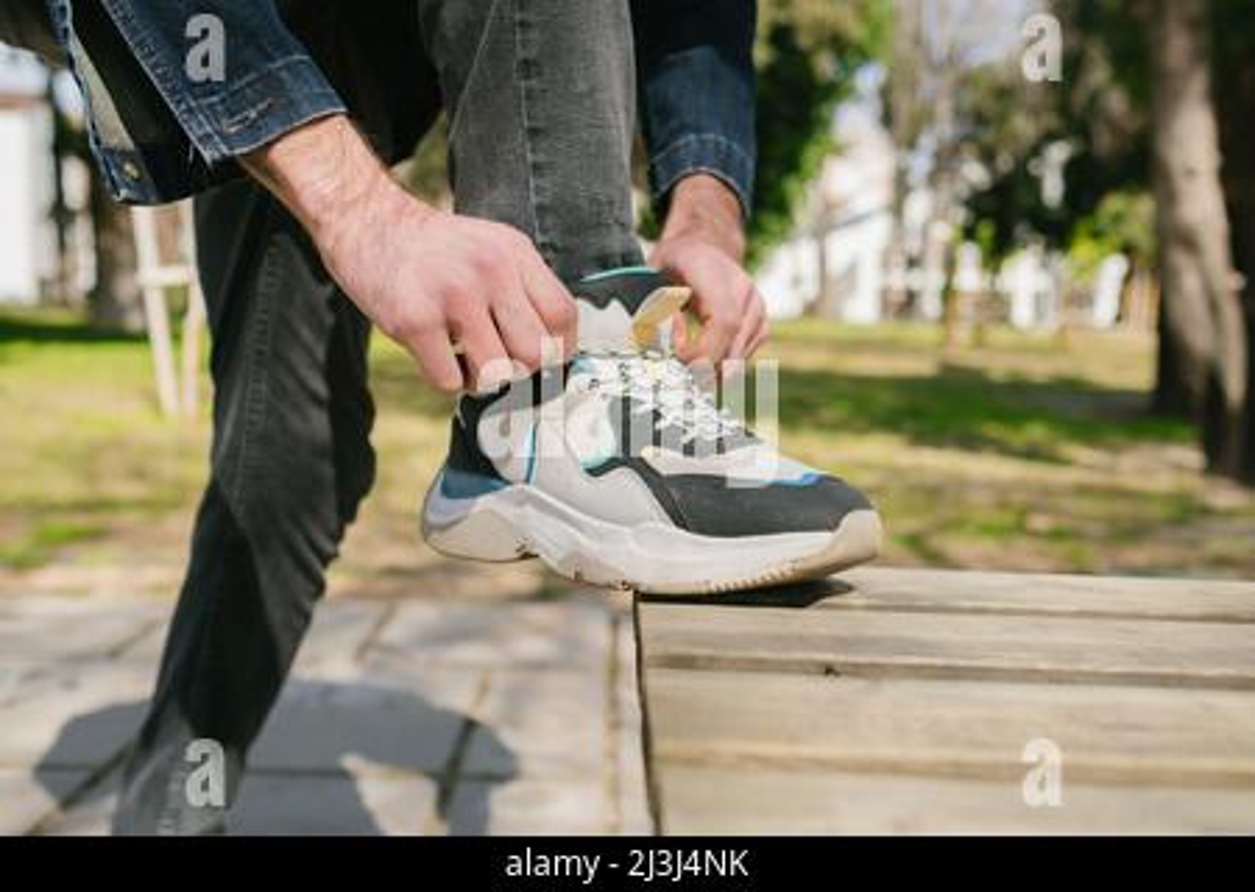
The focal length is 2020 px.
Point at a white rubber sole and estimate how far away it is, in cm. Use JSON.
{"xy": [637, 547], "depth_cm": 126.8}
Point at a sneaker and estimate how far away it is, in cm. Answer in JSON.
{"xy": [634, 469], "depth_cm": 128.9}
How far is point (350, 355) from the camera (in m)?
1.712
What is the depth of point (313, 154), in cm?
123.3
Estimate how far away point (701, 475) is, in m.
1.290
